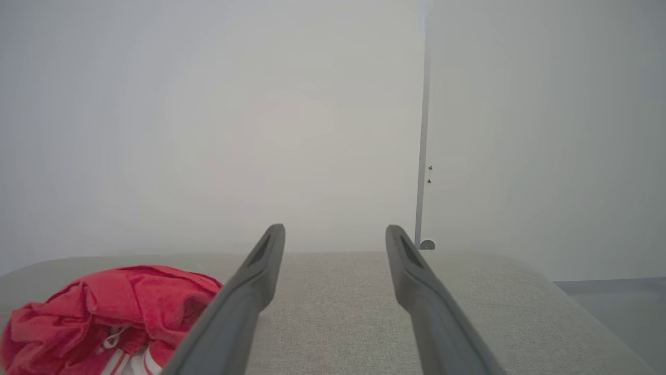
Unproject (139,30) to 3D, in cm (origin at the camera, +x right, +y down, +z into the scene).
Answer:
(-42.9, -35.2, 55.4)

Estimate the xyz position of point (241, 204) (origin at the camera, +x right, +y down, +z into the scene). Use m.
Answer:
(-0.238, 0.044, 0.683)

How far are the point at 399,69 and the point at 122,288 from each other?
0.606 m

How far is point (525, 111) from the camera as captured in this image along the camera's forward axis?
647 mm

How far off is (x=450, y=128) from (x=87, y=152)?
3.076 feet

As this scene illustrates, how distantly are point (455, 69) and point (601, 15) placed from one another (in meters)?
0.368

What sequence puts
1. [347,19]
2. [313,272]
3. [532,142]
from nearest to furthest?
[313,272], [347,19], [532,142]

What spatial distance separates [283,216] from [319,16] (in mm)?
479

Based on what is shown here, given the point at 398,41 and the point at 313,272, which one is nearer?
the point at 313,272

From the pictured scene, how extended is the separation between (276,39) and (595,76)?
2.568 ft

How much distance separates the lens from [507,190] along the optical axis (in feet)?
2.340

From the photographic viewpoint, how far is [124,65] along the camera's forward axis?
57.5 cm

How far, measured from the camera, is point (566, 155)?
67.5 centimetres

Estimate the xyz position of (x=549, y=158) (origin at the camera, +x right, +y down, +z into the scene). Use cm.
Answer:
(58.8, -8.1, 68.1)

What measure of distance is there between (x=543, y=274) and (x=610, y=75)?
22.88 inches

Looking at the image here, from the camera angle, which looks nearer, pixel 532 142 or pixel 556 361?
pixel 556 361

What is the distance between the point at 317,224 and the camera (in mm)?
697

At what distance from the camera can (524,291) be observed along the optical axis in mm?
373

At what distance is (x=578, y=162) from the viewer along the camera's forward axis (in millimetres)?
679

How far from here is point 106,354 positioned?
239 millimetres

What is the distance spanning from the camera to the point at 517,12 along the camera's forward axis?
1.889 ft

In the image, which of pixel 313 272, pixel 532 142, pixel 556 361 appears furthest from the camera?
pixel 532 142
